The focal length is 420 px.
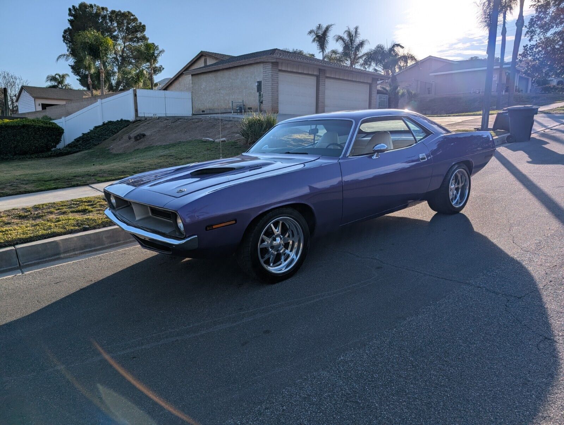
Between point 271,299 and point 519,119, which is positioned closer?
point 271,299

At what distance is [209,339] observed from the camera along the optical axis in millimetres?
3023

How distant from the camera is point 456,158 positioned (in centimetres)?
571

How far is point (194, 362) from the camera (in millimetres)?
2738

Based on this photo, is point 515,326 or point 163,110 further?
point 163,110

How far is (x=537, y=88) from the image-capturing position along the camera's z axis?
209 ft

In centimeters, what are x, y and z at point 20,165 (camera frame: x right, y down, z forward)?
(-1036, -187, 1673)

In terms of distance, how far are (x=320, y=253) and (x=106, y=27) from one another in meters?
58.8

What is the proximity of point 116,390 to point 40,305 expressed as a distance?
1659mm

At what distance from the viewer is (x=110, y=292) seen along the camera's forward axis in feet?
12.8

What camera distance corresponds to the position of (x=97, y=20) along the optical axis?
2084 inches

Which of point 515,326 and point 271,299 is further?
point 271,299

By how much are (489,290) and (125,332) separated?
2976mm

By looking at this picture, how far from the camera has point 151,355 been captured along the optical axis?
2.85 m

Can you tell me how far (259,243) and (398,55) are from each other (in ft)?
158

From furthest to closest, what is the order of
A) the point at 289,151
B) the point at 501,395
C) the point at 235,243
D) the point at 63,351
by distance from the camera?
1. the point at 289,151
2. the point at 235,243
3. the point at 63,351
4. the point at 501,395

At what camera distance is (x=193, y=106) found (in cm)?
2694

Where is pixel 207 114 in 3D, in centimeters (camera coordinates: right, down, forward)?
(-432, -567, 2453)

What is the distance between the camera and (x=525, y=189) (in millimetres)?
7281

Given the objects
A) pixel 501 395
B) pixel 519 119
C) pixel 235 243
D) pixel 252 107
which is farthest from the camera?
pixel 252 107

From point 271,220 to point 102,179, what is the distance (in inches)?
273

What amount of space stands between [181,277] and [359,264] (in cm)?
180

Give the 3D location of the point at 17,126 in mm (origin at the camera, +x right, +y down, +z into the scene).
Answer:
(-12921, -4187, 20562)
